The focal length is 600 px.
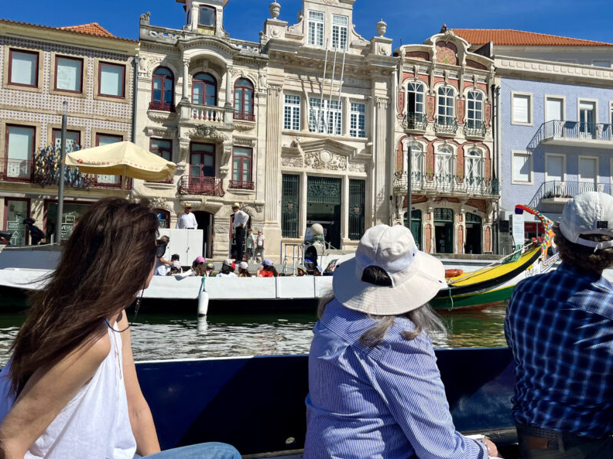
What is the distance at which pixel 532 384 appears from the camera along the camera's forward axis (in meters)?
2.18

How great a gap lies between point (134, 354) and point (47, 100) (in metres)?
16.1

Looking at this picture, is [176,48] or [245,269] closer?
[245,269]

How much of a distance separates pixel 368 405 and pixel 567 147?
29939 mm

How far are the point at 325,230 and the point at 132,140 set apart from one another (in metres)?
8.59

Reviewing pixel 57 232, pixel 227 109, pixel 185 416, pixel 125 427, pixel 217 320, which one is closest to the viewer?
pixel 125 427

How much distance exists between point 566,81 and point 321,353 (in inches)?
1200

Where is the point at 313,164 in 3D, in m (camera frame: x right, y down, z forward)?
(0.30, -2.73, 24.92)

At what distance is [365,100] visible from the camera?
26.1 m

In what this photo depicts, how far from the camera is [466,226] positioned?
27.0 meters

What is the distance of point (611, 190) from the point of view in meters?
28.9

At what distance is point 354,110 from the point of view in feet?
85.2

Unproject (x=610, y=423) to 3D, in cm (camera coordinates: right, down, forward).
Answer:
(102, 65, 204)

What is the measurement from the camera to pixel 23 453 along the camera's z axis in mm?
1473

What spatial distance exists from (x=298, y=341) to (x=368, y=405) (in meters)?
8.30

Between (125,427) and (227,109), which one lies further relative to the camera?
(227,109)

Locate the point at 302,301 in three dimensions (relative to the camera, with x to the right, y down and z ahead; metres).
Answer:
(-0.09, 1.53, 12.68)

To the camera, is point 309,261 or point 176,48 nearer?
point 309,261

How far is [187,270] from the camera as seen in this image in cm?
1380

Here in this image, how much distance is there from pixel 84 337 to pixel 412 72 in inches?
1051

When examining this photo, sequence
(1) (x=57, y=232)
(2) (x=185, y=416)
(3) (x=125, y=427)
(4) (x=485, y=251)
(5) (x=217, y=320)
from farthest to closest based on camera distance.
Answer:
1. (4) (x=485, y=251)
2. (1) (x=57, y=232)
3. (5) (x=217, y=320)
4. (2) (x=185, y=416)
5. (3) (x=125, y=427)

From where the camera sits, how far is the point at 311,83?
25.1 m

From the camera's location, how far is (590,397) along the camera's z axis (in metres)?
2.02
